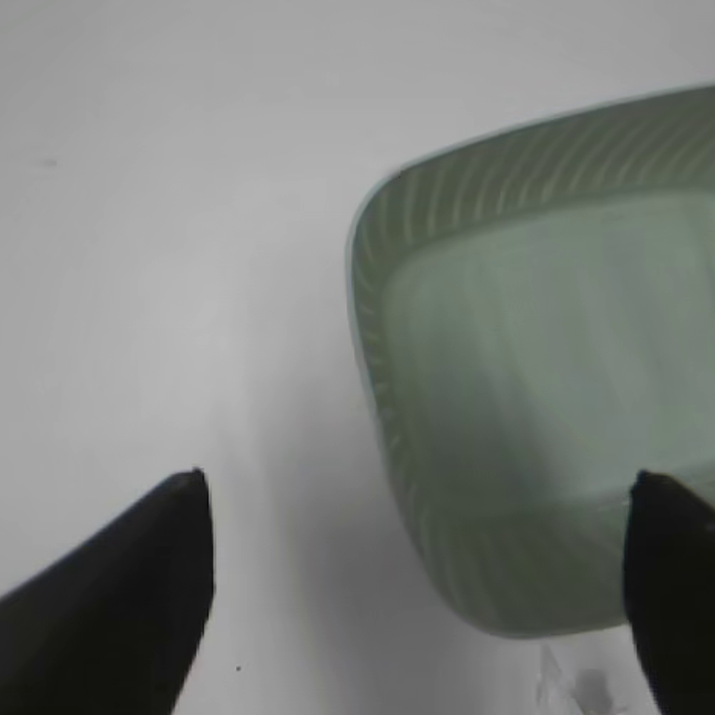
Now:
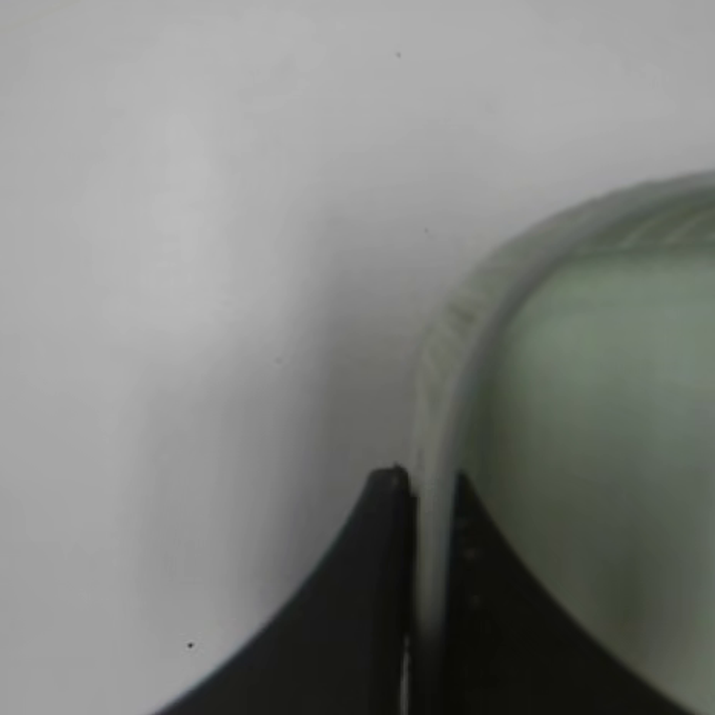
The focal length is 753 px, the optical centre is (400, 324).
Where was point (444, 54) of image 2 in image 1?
[307, 185]
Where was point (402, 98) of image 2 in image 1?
[287, 222]
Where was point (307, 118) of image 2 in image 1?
[225, 255]
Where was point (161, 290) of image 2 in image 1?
[154, 402]
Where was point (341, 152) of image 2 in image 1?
[255, 270]
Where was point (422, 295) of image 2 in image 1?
[342, 352]
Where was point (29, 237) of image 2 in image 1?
[53, 391]
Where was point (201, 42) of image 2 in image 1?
[140, 227]
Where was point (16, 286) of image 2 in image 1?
[50, 428]
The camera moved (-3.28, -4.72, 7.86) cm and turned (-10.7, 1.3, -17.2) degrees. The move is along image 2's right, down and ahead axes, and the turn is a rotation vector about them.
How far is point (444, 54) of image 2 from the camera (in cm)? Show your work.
Match in image 1: (307, 185)
Lens distortion: small
Without the rotation = (307, 185) rotated by (10.7, -1.3, 17.2) degrees = (354, 8)
Parallax in x = 354 - 444 = -90 px
Pixels from centre = 354 - 400 = -46 px
Depth = (focal length * move right - pixels from centre * move ahead) / parallax = (753 * (-3.28) - (-46) * 7.86) / (-90) = (-2469.84 - (-361.56)) / (-90) = -2108.28 / (-90) = 23.4 cm
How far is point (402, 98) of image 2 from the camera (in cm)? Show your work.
Match in image 1: (287, 222)
Lens distortion: small
Without the rotation = (287, 222) rotated by (10.7, -1.3, 17.2) degrees = (323, 41)
Parallax in x = 323 - 402 = -79 px
Pixels from centre = 323 - 400 = -77 px
Depth = (focal length * move right - pixels from centre * move ahead) / parallax = (753 * (-3.28) - (-77) * 7.86) / (-79) = (-2469.84 - (-605.22)) / (-79) = -1864.62 / (-79) = 23.6 cm
